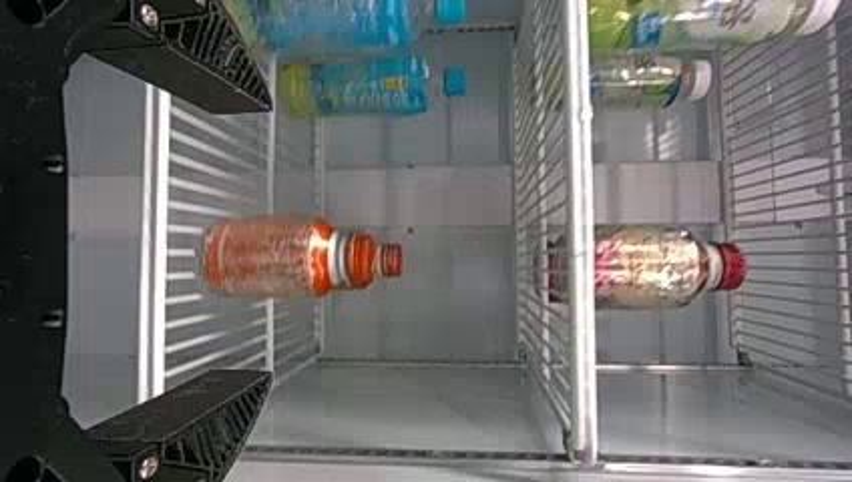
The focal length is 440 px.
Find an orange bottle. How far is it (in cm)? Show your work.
Pixel: (274, 256)
Edges: (302, 217), (302, 294)
Apparent span = 294 − 217 = 77 px
Physical span ≈ 6.0 cm
Depth = focal length × physical span ÷ apparent span = 440 × 6.0 ÷ 77 = 34.3 cm
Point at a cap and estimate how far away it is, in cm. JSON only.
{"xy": [453, 75], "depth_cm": 47.7}
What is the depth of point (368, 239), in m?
0.35
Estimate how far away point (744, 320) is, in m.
0.55
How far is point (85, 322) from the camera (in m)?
0.67
